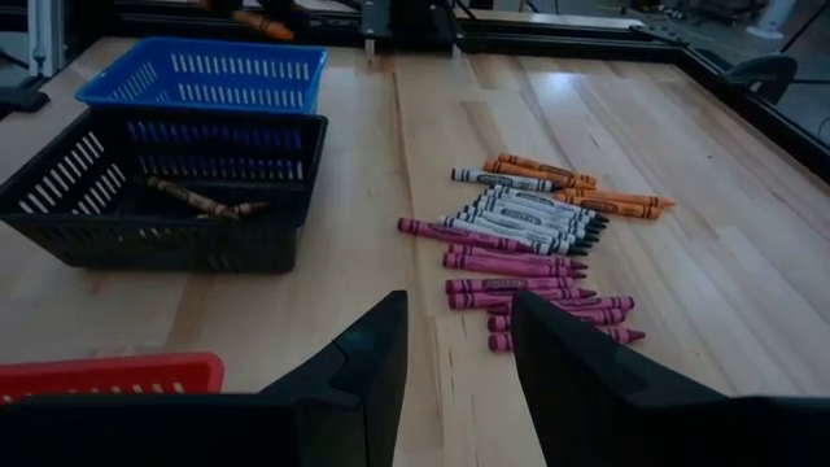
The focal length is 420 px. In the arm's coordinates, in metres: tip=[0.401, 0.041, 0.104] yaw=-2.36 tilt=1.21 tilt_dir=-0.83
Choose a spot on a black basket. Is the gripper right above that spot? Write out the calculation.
Black basket: pixel (79, 203)
Spot straight below the gripper: below the image
Gap right in the image ≈ -0.208 m
Gap up in the image ≈ 0.132 m
Image right, in the arm's axes = (cos(yaw), sin(yaw)) = (cos(-2.36), sin(-2.36)) = (-0.710, -0.704)
Image up, in the arm's axes = (-sin(yaw), cos(yaw)) = (0.704, -0.710)
Move = gap right × image right + gap up × image up = -0.208 × (-0.710, -0.704) + 0.132 × (0.704, -0.710) = (0.241, 0.053) m
Goal = tip + move = (0.401, 0.041) + (0.241, 0.053) = (0.642, 0.094) m
Length of the move = √(0.241² + 0.053²) = 0.247 m
Lined up (within 0.02 m)? 0.247 ≥ 0.02, so no
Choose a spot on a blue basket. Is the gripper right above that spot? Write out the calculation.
Blue basket: pixel (212, 75)
Spot straight below the gripper: below the image
Gap right in the image ≈ -0.188 m
Gap up in the image ≈ 0.299 m
Image right, in the arm's axes = (cos(yaw), sin(yaw)) = (cos(-2.36), sin(-2.36)) = (-0.710, -0.704)
Image up, in the arm's axes = (-sin(yaw), cos(yaw)) = (0.704, -0.710)
Move = gap right × image right + gap up × image up = -0.188 × (-0.710, -0.704) + 0.299 × (0.704, -0.710) = (0.344, -0.080) m
Goal = tip + move = (0.401, 0.041) + (0.344, -0.080) = (0.745, -0.039) m
Length of the move = √(0.344² + (-0.080)²) = 0.353 m
Lined up (within 0.02 m)? 0.353 ≥ 0.02, so no
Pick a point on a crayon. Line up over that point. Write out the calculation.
Crayon: pixel (474, 263)
Spot straight below the gripper: below the image
Gap right in the image ≈ 0.032 m
Gap up in the image ≈ 0.118 m
Image right, in the arm's axes = (cos(yaw), sin(yaw)) = (cos(-2.36), sin(-2.36)) = (-0.710, -0.704)
Image up, in the arm's axes = (-sin(yaw), cos(yaw)) = (0.704, -0.710)
Move = gap right × image right + gap up × image up = 0.032 × (-0.710, -0.704) + 0.118 × (0.704, -0.710) = (0.060, -0.106) m
Goal = tip + move = (0.401, 0.041) + (0.060, -0.106) = (0.461, -0.065) m
Length of the move = √(0.060² + (-0.106)²) = 0.122 m
Already lined up (within 0.02 m)? 0.122 ≥ 0.02, so no
